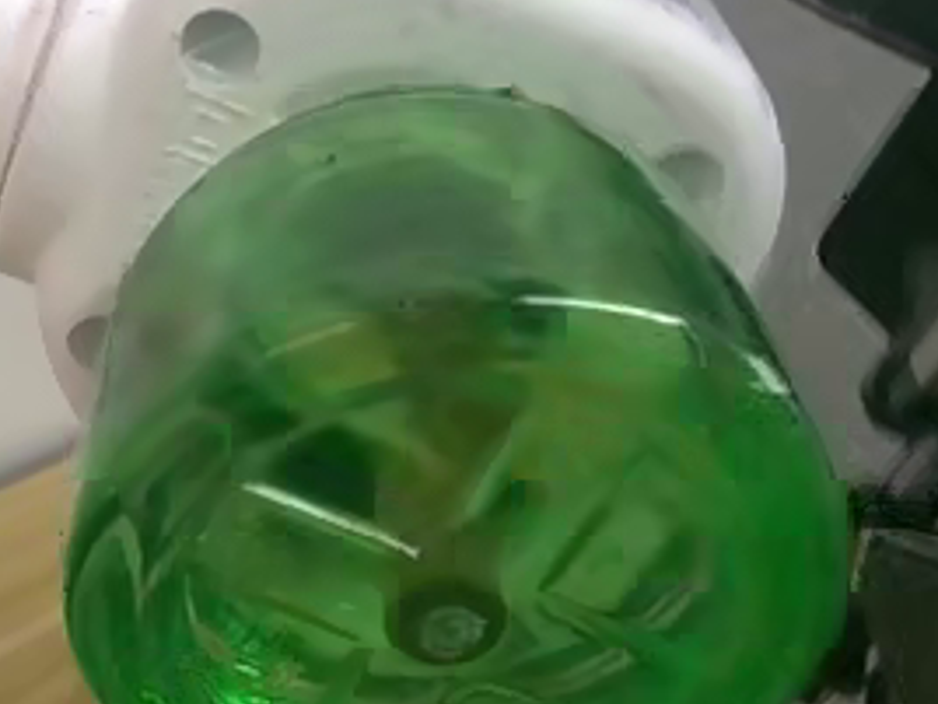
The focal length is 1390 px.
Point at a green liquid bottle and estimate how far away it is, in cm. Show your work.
Location: (463, 530)
Edges: (82, 660), (759, 322)
Size in the image = √((759 − 82)² + (660 − 322)²) = 757 px
Physical size ≈ 4.9 cm
Distance from the camera = focal length × physical size / size in the image = 1390 × 4.9 / 757 = 9.0 cm
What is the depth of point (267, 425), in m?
0.08
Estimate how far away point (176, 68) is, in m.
0.10
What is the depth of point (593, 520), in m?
0.09
